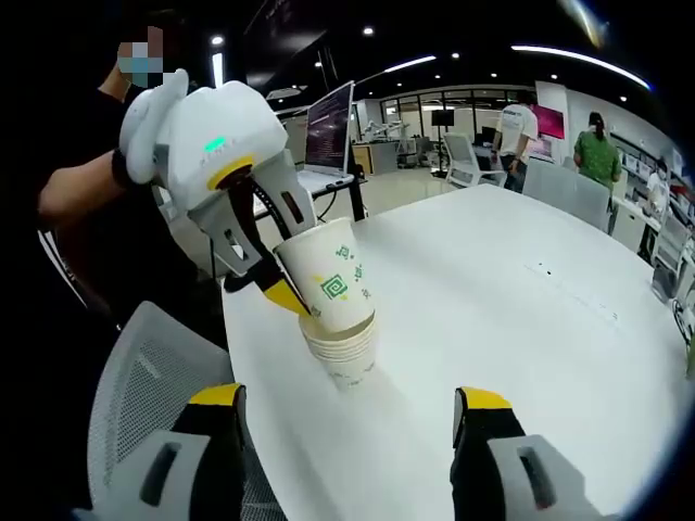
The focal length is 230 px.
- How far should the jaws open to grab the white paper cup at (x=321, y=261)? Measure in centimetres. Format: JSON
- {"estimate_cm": 5.5}
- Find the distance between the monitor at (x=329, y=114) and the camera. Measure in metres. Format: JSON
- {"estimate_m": 0.502}
